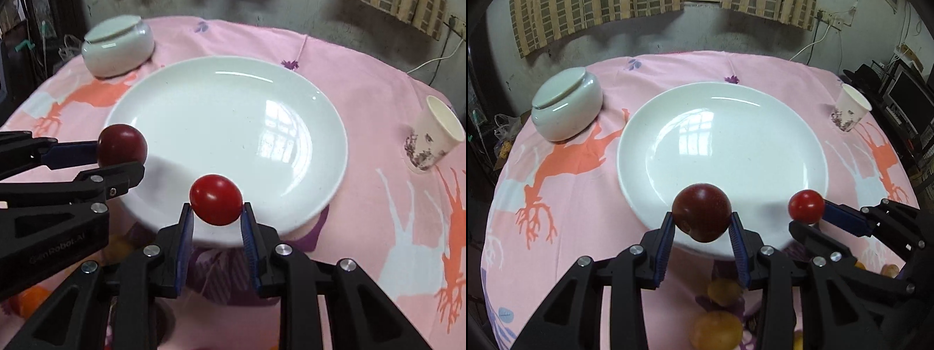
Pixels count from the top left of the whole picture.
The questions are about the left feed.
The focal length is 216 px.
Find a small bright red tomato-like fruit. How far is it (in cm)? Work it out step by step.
Pixel: (216, 194)
Edges: (189, 193), (242, 207)
Size in the image = sqrt((242 - 189)^2 + (207 - 193)^2) = 55 px
True size: about 2.9 cm
Distance = focal length * true size / size in the image = 216 * 2.9 / 55 = 11.4 cm
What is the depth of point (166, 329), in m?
0.12
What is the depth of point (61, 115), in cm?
27.3
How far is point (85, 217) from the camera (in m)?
0.07
